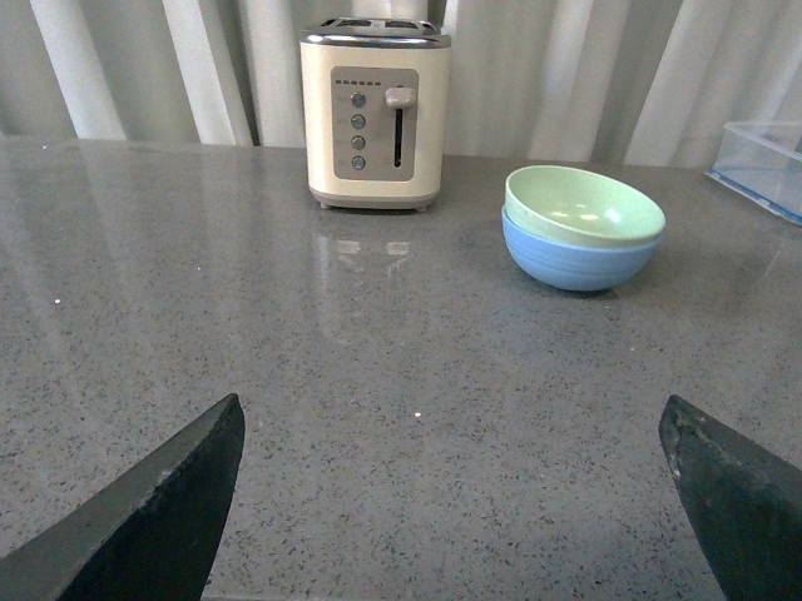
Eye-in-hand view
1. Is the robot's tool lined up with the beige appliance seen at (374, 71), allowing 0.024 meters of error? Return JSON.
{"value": false}
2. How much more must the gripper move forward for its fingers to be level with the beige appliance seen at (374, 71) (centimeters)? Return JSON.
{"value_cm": 44.7}
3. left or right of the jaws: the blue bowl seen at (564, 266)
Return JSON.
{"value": "right"}
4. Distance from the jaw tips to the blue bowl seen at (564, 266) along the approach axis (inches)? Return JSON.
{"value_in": 11.2}
